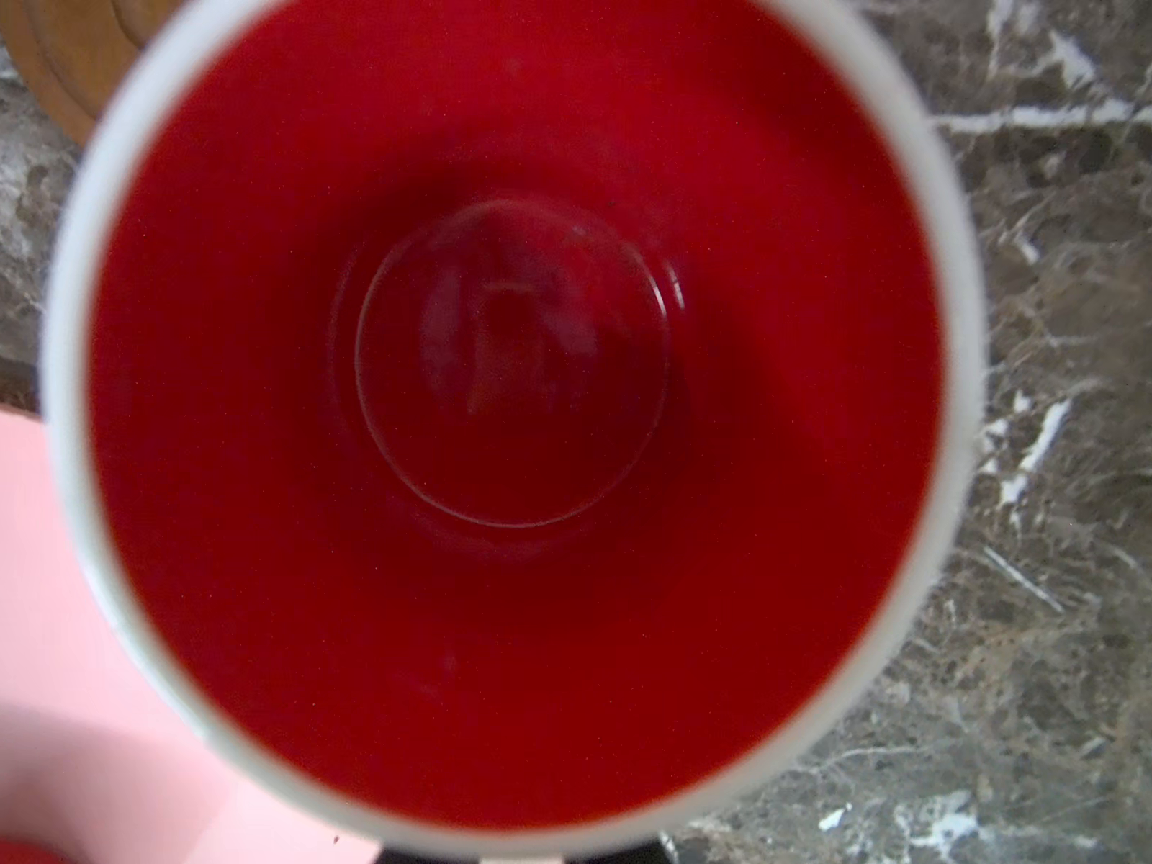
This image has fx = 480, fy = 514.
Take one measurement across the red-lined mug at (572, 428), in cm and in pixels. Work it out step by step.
Actual span: about 8.3 cm
Edges: (49, 428), (974, 428)
Span in pixels = 974 - 49 = 925 px
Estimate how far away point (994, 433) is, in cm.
17.3
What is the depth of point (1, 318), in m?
0.169
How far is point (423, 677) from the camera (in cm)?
7.0
